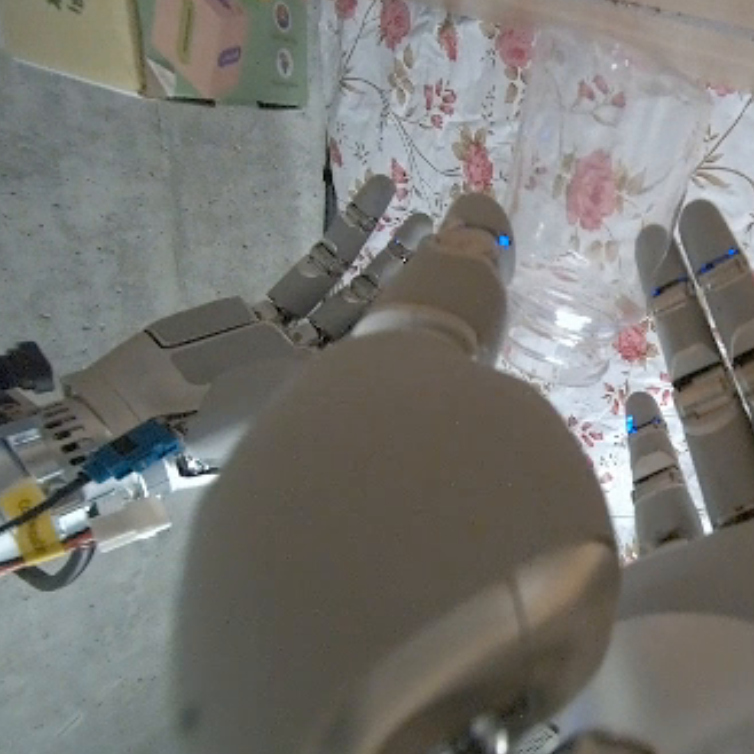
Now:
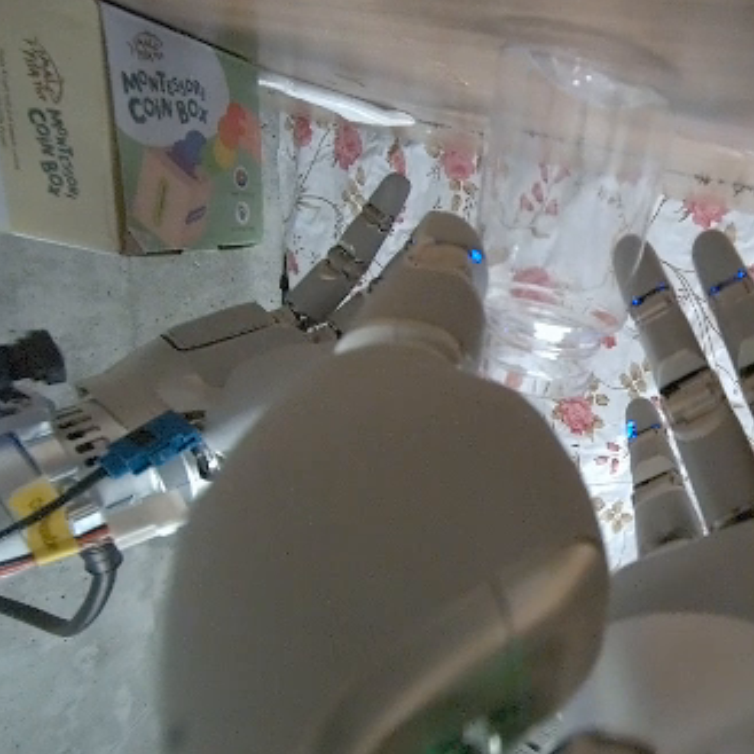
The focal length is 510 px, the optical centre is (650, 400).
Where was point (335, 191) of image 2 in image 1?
[381, 74]
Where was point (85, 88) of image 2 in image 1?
out of view
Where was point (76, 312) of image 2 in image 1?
[120, 191]
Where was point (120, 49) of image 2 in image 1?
out of view
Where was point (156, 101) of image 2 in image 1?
out of view
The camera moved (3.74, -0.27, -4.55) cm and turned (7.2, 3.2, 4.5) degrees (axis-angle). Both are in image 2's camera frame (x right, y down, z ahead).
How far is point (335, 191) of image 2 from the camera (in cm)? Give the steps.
Match in image 1: (381, 74)
Lens distortion: small, but non-square pixels can throw off triangulation
Depth by eye ≈ 80.1 cm
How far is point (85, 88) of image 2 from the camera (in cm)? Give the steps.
Match in image 1: out of view, so can't triangulate
Depth by eye ≈ 20.6 cm
